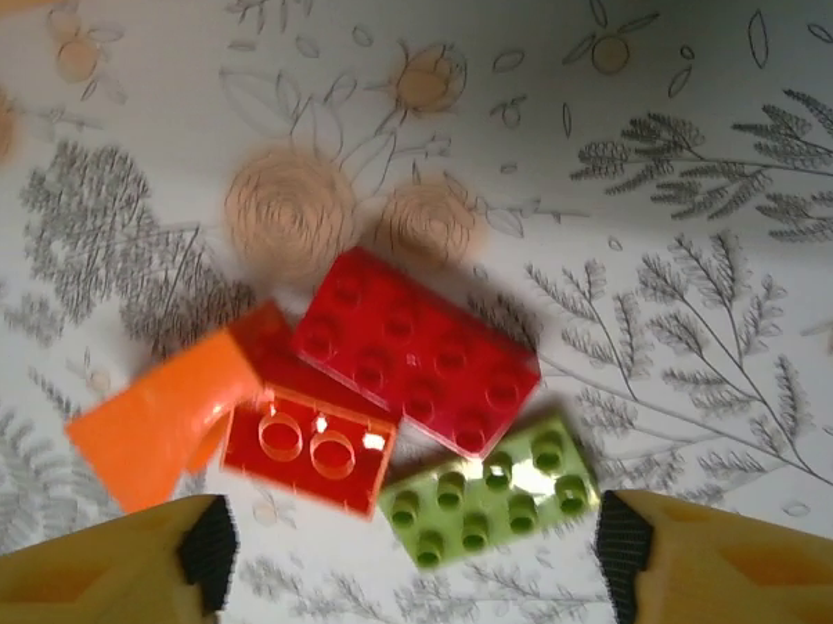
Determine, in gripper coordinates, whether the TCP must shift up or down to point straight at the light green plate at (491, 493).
Down

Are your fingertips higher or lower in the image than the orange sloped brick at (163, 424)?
Lower

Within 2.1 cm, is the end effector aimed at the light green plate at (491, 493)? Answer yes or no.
No

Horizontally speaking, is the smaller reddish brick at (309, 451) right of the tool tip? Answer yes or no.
No

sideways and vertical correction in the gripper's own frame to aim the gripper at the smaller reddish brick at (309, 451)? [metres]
Left: 0.030 m, then down: 0.031 m

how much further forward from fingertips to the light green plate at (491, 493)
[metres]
0.054 m

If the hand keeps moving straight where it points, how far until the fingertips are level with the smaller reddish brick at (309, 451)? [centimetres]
5.6 cm

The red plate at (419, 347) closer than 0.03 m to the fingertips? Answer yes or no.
No

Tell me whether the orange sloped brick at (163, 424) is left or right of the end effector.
Left

